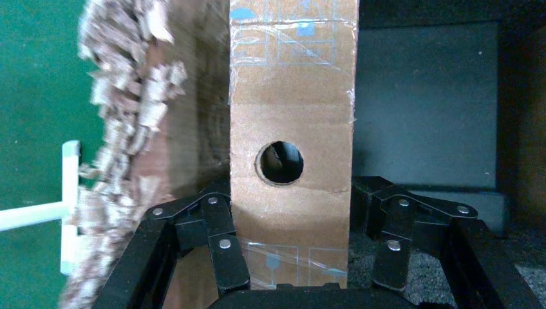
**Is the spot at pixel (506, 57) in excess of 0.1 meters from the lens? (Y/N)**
Y

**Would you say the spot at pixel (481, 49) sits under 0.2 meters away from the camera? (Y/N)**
N

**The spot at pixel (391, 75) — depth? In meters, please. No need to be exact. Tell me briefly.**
The camera is 0.30 meters from the spot at pixel (391, 75).

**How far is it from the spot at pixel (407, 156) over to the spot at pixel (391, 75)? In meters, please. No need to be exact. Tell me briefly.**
They're about 0.09 meters apart.

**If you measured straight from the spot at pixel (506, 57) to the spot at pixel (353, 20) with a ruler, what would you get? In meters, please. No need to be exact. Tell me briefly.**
0.28 meters

